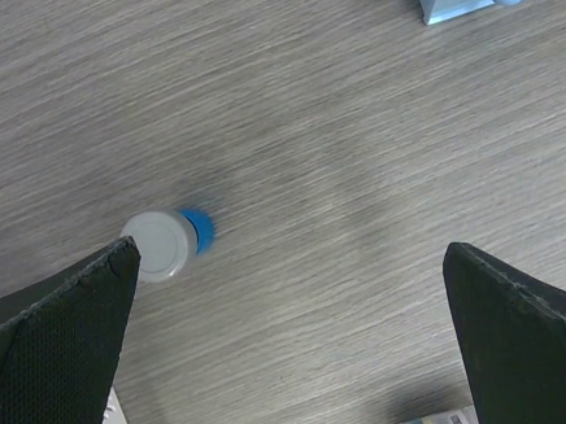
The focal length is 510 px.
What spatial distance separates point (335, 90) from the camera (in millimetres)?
282

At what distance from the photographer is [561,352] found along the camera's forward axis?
85mm

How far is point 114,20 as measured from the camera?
29.3cm

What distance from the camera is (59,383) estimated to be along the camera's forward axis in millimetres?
104

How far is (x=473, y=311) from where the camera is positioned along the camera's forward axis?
126mm

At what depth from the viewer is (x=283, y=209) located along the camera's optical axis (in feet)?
0.942

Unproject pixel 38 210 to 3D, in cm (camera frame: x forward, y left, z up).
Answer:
(30.2, 14.2, 0.1)

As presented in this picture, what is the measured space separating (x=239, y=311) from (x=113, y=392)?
87mm

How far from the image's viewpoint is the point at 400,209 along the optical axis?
0.281m

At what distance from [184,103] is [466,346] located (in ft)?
0.700

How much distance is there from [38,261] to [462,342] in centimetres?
25.3

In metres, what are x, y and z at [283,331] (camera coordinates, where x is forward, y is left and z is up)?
(0.290, -0.001, -0.067)

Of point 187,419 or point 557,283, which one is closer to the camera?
point 557,283

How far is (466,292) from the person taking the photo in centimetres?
13.0

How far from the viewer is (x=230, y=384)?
29.4 centimetres

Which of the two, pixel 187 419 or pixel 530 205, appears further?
pixel 187 419

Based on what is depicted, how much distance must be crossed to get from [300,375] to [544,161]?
18.0cm

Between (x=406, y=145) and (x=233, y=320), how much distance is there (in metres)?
0.138

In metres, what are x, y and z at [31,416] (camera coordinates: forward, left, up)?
(0.093, 0.044, -0.036)

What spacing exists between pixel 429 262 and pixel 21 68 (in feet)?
0.853
